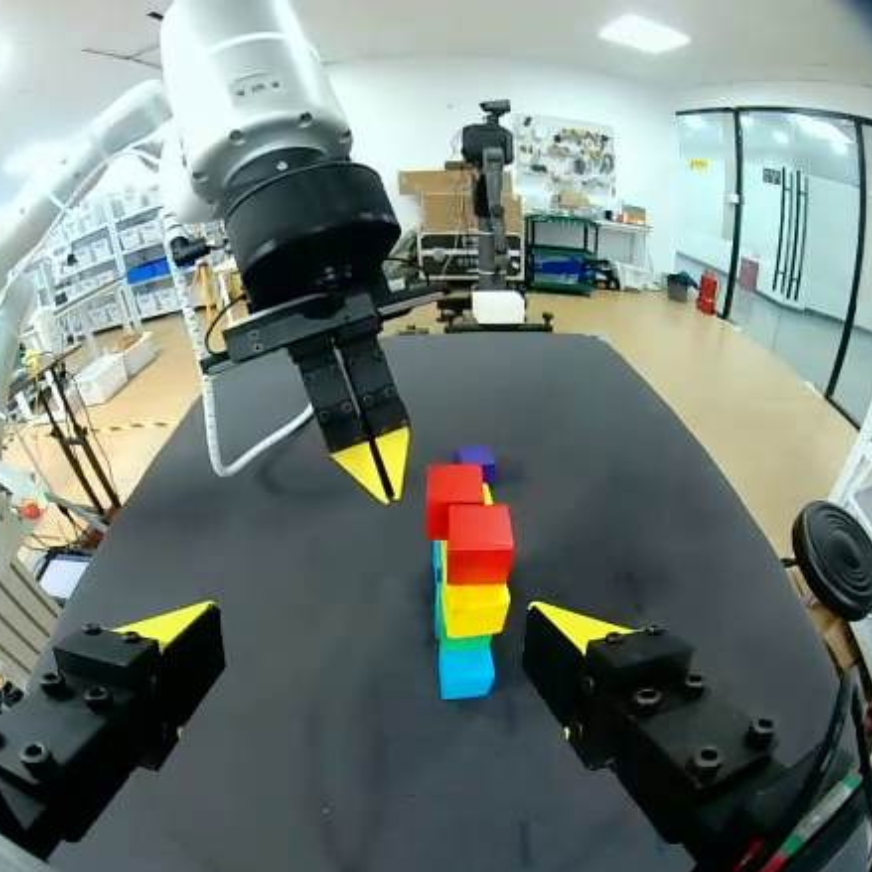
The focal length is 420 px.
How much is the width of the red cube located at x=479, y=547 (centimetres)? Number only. 3.1
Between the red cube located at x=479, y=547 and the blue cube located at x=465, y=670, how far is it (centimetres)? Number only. 8.8
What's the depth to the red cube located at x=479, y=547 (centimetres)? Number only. 18.7
